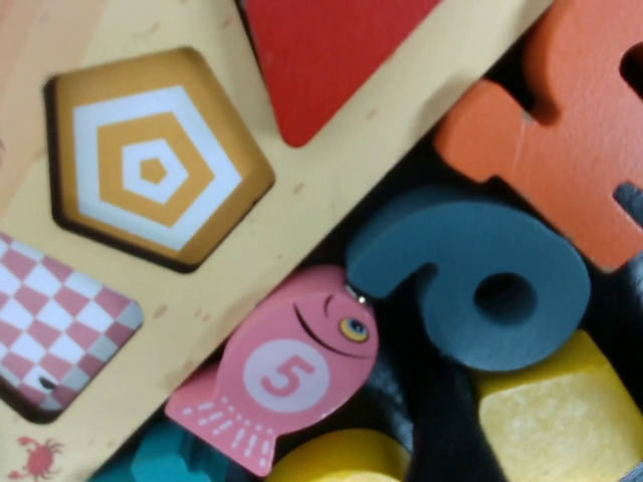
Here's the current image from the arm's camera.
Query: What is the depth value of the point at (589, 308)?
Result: 11.0 centimeters
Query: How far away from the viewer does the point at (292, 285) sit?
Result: 10.4 centimeters
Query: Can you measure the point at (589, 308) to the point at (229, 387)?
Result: 6.5 centimeters
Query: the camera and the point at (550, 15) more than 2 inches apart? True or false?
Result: true
